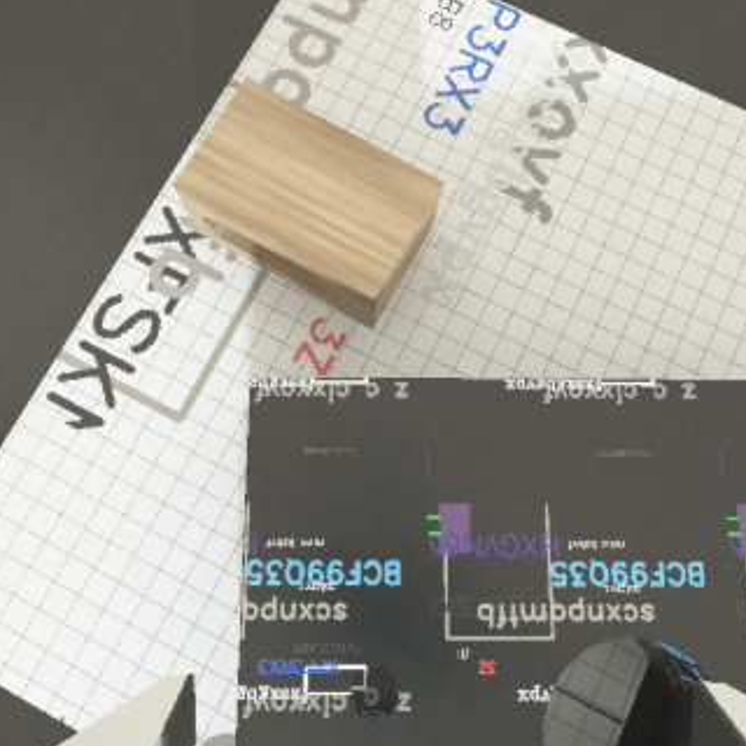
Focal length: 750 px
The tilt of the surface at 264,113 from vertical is 90°.
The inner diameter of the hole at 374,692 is 1.3 centimetres.
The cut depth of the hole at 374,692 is 0.7 centimetres.
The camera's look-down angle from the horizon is 79°.
